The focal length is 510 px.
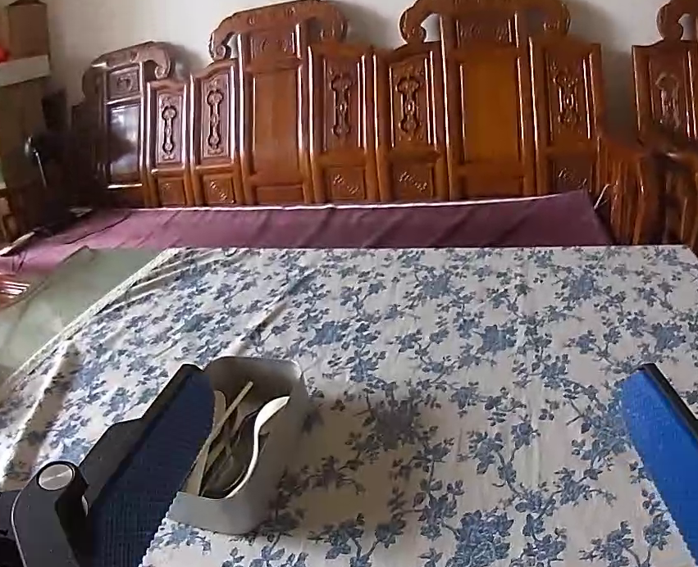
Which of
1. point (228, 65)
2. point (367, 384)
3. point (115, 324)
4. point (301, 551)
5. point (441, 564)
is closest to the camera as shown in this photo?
point (441, 564)

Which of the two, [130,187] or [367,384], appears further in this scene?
[130,187]

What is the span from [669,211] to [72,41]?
7.791 ft

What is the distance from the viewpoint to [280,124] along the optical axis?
5.342ft

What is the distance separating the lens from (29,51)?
1796mm

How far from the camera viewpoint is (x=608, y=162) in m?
1.198

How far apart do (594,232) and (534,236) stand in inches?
6.00

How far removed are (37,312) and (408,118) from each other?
3.820ft

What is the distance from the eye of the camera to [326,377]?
0.624 metres

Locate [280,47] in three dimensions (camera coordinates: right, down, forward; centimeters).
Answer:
(-25.0, -78.2, 155.7)

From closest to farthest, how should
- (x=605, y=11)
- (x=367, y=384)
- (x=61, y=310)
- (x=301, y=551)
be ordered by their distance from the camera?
1. (x=301, y=551)
2. (x=367, y=384)
3. (x=61, y=310)
4. (x=605, y=11)

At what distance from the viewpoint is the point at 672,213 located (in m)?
0.980

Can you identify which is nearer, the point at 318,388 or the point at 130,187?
the point at 318,388

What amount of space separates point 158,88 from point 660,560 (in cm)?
200.9

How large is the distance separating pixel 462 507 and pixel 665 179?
2.843ft

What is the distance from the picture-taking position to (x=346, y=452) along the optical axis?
0.502 meters

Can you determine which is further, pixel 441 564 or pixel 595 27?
pixel 595 27

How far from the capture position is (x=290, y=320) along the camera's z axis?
755 mm

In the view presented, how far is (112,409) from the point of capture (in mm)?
604

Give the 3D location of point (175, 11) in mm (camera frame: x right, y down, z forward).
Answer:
(-704, -1010, 1660)

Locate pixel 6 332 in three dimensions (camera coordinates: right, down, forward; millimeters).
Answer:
(-673, 112, 823)

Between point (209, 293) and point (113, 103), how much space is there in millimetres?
1442

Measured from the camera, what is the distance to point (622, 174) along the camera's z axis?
1019mm
